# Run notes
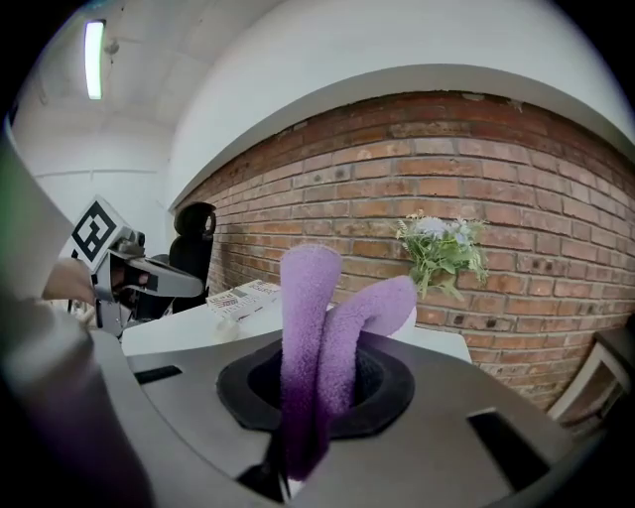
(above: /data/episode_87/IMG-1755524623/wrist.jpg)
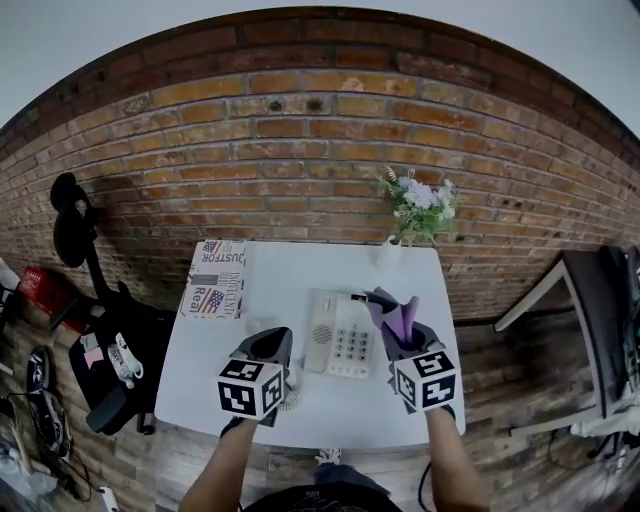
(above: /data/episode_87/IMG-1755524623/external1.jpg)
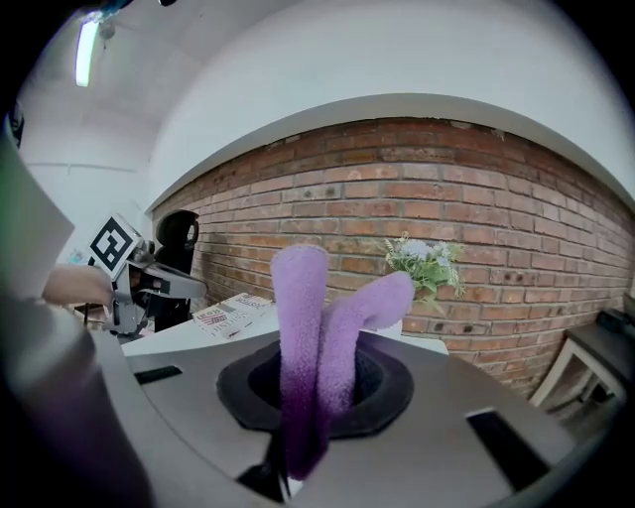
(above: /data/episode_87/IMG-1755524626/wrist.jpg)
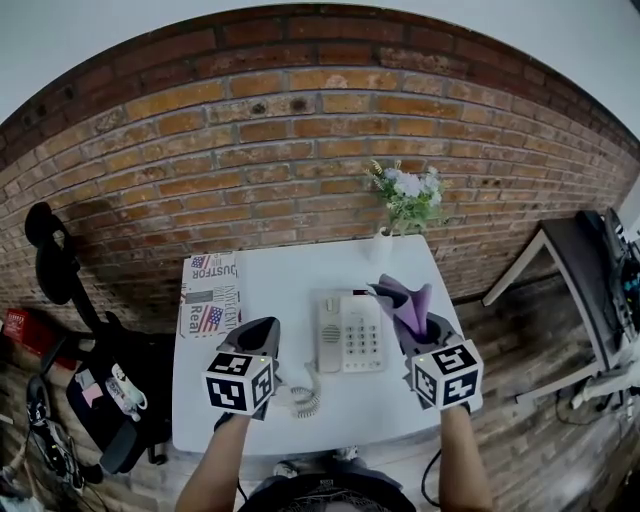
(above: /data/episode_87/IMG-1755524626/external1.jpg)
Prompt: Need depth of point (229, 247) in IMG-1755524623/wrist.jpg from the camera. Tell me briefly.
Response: Looks like 874 millimeters.

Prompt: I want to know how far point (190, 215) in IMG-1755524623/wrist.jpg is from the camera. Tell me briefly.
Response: 561 millimeters from the camera.

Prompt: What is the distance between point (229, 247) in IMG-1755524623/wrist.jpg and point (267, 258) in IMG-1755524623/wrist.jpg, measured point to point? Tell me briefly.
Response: Roughly 386 millimeters in a straight line.

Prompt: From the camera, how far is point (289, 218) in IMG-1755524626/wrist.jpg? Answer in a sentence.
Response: I'd say 553 millimeters.

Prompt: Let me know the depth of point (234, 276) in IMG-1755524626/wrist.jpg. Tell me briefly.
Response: Looks like 717 millimeters.

